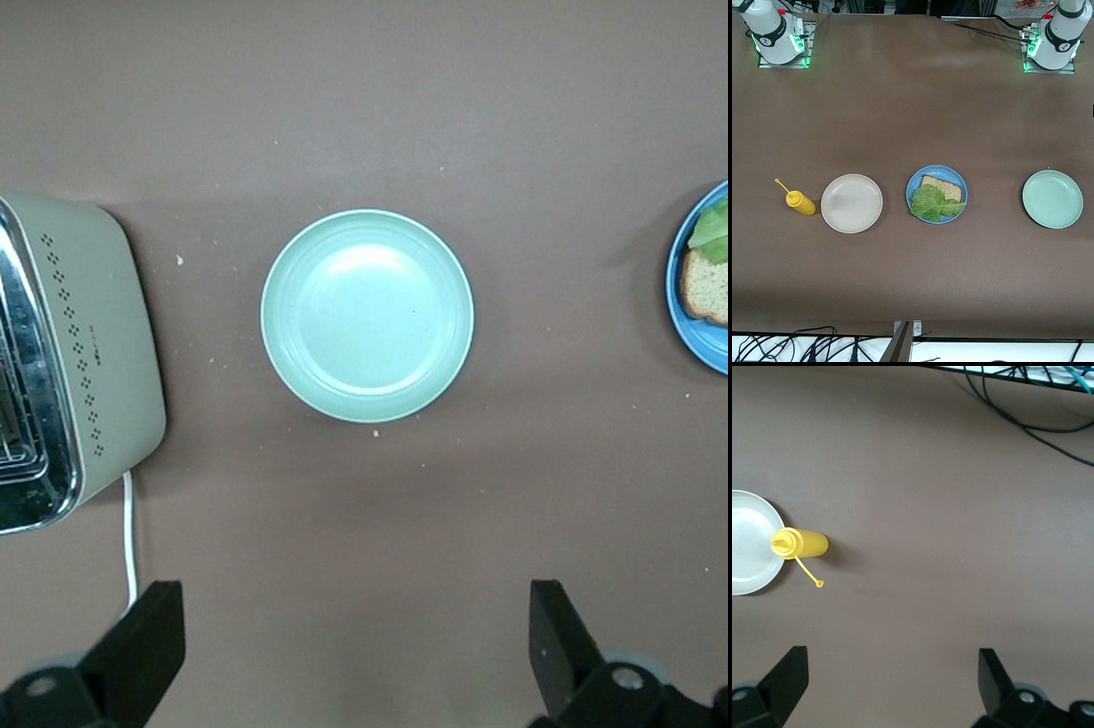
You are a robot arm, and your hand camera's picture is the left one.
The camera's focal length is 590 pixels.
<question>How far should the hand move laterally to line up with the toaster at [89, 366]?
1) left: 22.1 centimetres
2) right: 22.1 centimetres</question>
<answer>1) left: 22.1 centimetres</answer>
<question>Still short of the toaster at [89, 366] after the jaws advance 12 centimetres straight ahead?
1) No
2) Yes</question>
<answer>2) Yes</answer>
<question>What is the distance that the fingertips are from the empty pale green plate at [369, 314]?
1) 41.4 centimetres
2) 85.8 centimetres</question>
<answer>1) 41.4 centimetres</answer>
